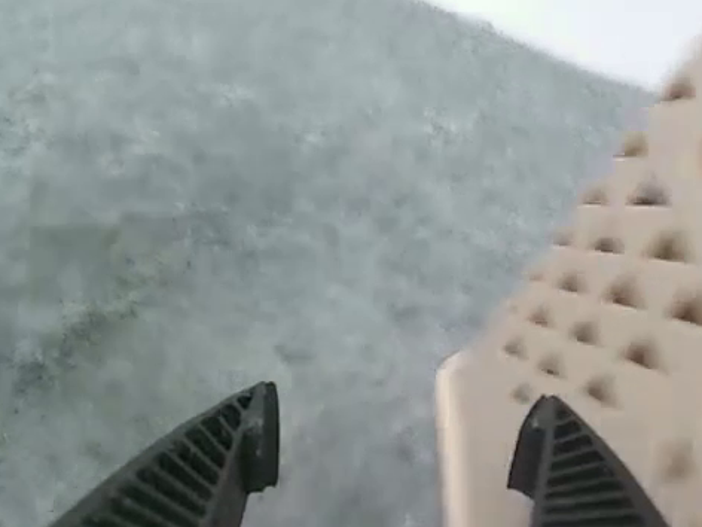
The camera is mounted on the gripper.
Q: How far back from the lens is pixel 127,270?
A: 215 mm
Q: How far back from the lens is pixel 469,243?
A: 257 mm
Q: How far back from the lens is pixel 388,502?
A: 191 mm
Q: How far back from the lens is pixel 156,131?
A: 254 mm
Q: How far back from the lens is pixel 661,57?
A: 341 mm
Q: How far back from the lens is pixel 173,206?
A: 234 mm
